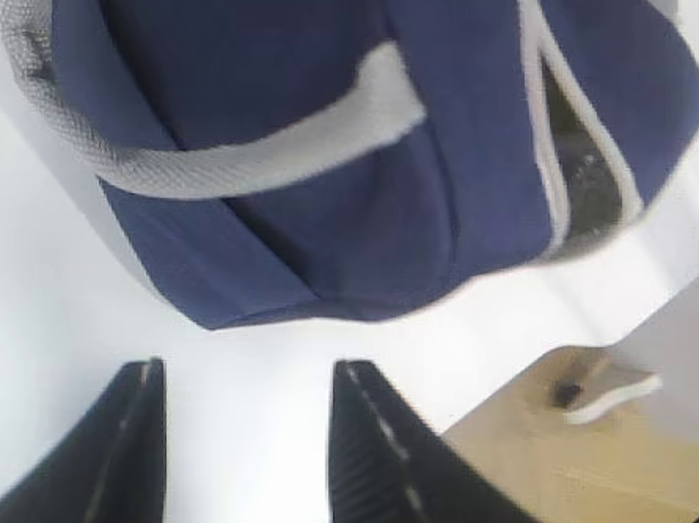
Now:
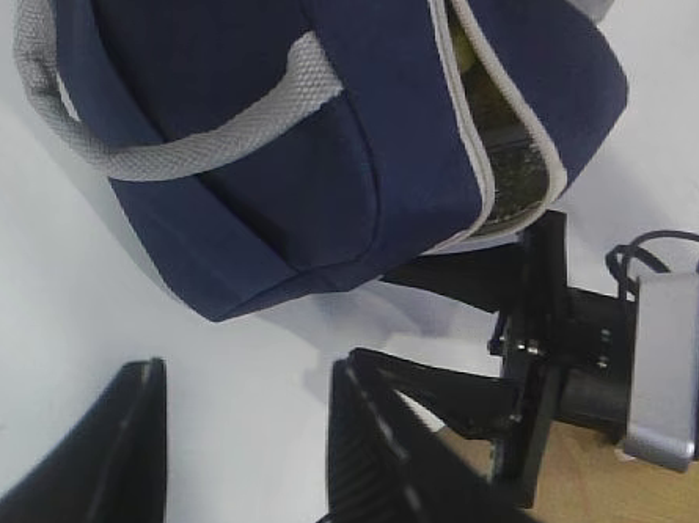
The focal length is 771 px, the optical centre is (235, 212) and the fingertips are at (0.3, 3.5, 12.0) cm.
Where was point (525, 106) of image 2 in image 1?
[600, 126]
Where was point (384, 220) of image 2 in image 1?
[458, 268]
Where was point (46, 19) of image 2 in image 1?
out of view
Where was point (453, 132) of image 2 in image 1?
[531, 159]
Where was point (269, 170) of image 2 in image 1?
[312, 193]
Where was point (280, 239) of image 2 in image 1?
[303, 262]
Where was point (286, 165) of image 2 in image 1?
[336, 190]
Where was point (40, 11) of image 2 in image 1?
out of view
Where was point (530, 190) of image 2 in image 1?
[587, 214]
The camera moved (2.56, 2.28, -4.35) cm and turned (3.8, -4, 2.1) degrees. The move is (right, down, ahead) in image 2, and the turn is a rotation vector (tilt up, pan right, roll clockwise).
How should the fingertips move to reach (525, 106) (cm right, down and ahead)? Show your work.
Match in image 1: (600, 126)
Lens distortion: small
With the camera's turn undone = (600, 126) rotated by (-3.8, 4, -2.1) degrees = (663, 161)
Shift in x = 663 - 525 = 138 px
Pixels from centre = 663 - 235 = 428 px
Depth = (focal length · move right - pixels from centre · move ahead) / shift = (771 · 2.56 - 428 · (-4.35)) / 138 = (1973.76 - (-1861.8)) / 138 = 3835.56 / 138 = 27.8 cm
Right of the camera = (x - centre x) · depth / focal length = (525 - 235) · 27.8 / 771 = 10.5 cm
Down from the camera = (y - centre y) · depth / focal length = (106 - 212) · 27.8 / 771 = -3.8 cm
Offset = (right, down, depth) - fingertips = (10.5, -3.8, 27.8) - (0.3, 3.5, 12.0) = (10.2, -7.3, 15.8) cm
Is that point where the fingertips would close? no
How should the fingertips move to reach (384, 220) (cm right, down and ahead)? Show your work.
Match in image 1: (458, 268)
Lens distortion: small
With the camera's turn undone = (458, 268) rotated by (-3.8, 4, -2.1) degrees = (522, 312)
Shift in x = 522 - 384 = 138 px
Pixels from centre = 522 - 235 = 287 px
Depth = (focal length · move right - pixels from centre · move ahead) / shift = (771 · 2.56 - 287 · (-4.35)) / 138 = (1973.76 - (-1248.45)) / 138 = 3222.21 / 138 = 23.3 cm
Right of the camera = (x - centre x) · depth / focal length = (384 - 235) · 23.3 / 771 = 4.5 cm
Down from the camera = (y - centre y) · depth / focal length = (220 - 212) · 23.3 / 771 = 0.2 cm
Offset = (right, down, depth) - fingertips = (4.5, 0.2, 23.3) - (0.3, 3.5, 12.0) = (4.2, -3.3, 11.3) cm
Is that point where the fingertips would close? no
